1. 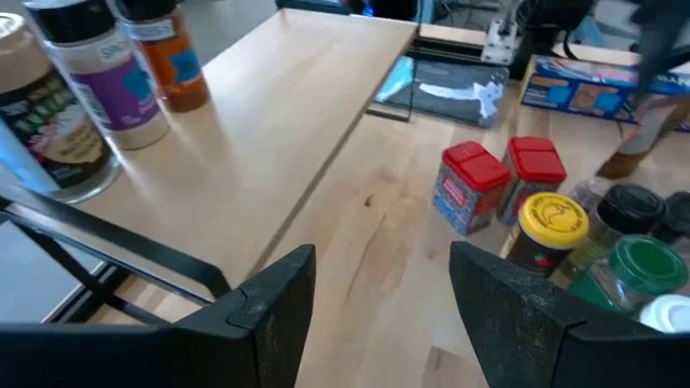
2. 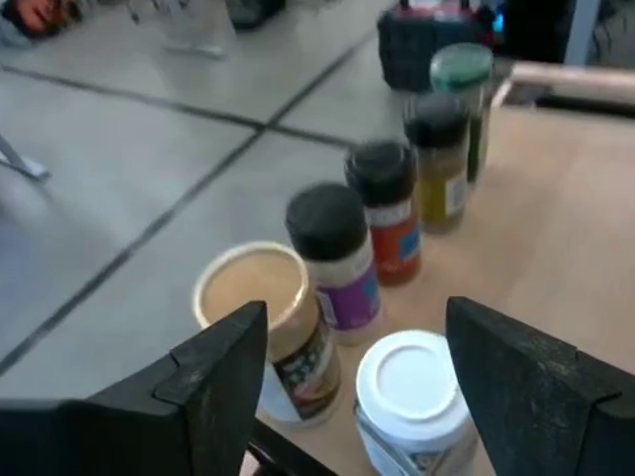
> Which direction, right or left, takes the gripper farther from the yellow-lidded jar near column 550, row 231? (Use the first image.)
left
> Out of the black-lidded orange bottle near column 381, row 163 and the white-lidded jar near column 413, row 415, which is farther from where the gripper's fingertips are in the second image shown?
black-lidded orange bottle
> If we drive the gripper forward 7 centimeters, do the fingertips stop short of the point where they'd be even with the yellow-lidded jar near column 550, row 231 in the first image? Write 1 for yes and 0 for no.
1
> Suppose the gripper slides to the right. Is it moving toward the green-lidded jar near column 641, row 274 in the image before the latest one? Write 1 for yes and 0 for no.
1
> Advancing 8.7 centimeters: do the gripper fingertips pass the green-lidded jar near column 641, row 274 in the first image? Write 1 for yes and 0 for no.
0
